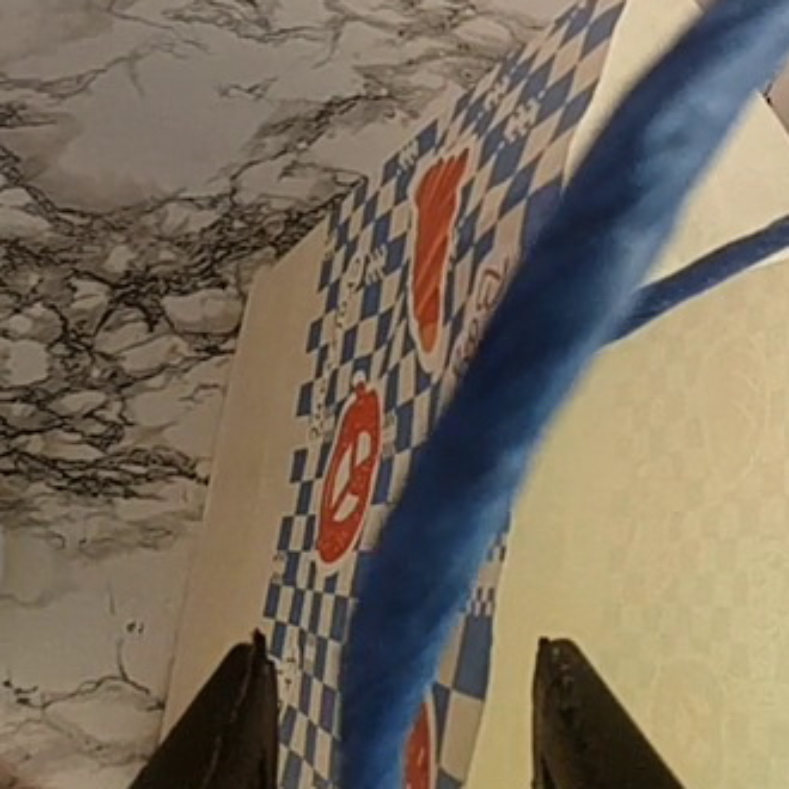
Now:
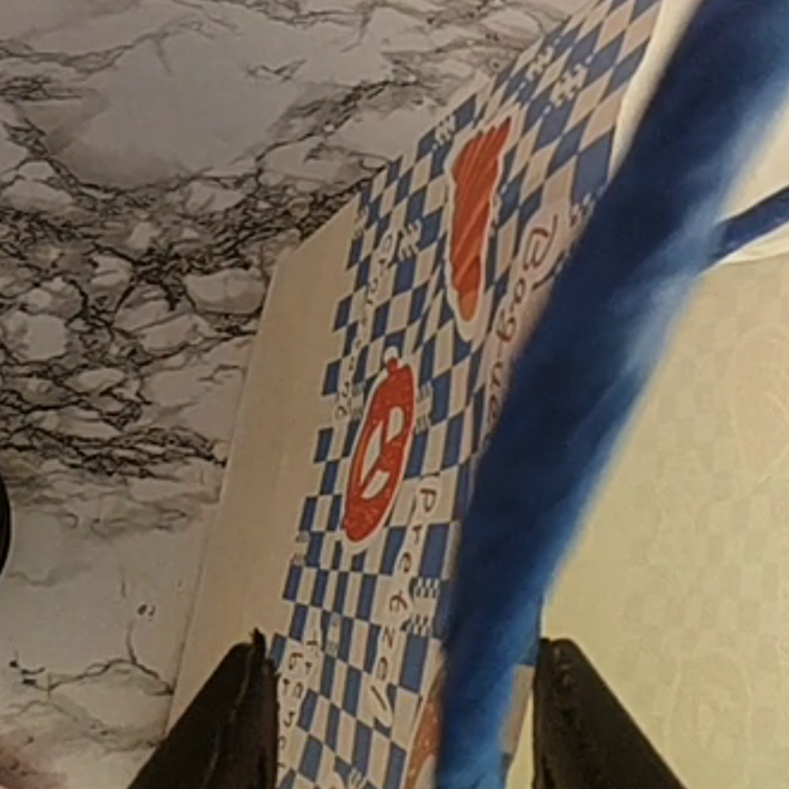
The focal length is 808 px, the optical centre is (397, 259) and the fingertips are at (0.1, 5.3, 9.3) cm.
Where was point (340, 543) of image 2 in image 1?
[314, 564]
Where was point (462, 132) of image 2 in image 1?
[424, 158]
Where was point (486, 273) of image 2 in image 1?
[444, 308]
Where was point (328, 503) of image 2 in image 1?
[304, 523]
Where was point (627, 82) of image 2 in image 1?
[575, 125]
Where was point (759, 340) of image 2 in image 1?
[727, 349]
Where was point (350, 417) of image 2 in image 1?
[322, 438]
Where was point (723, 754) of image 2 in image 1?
[701, 757]
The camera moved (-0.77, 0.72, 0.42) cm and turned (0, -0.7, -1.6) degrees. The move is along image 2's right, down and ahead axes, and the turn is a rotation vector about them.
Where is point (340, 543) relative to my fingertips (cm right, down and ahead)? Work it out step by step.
Match in image 1: (314, 564)
Lens distortion: too large to triangulate
Depth by eye: about 19.2 cm
Right of the camera: about -1.4 cm
Down from the camera: about 7.1 cm
From the fingertips = (right, down, depth) - fingertips = (-1.4, 7.1, 19.2) - (0.1, 5.3, 9.3) = (-1.5, 1.8, 9.9) cm
If I closed now, would that point be between the fingertips? no
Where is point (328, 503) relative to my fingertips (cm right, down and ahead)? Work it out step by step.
Match in image 1: (304, 523)
Lens distortion: too large to triangulate
Depth by eye: about 20.9 cm
Right of the camera: about -1.8 cm
Down from the camera: about 6.5 cm
From the fingertips = (right, down, depth) - fingertips = (-1.8, 6.5, 20.9) - (0.1, 5.3, 9.3) = (-1.9, 1.2, 11.6) cm
If I closed now, would that point be between the fingertips? no
